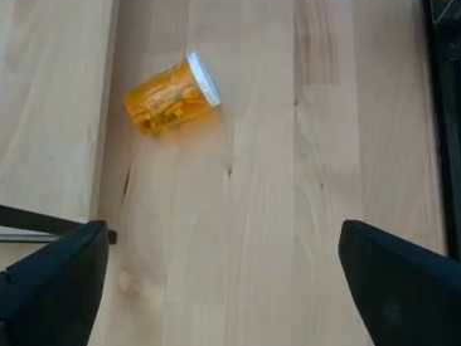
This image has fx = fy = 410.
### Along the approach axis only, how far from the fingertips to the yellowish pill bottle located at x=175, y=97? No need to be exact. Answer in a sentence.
To be level with the yellowish pill bottle located at x=175, y=97, the gripper must still advance 9 in.

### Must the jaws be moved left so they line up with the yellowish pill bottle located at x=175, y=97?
yes

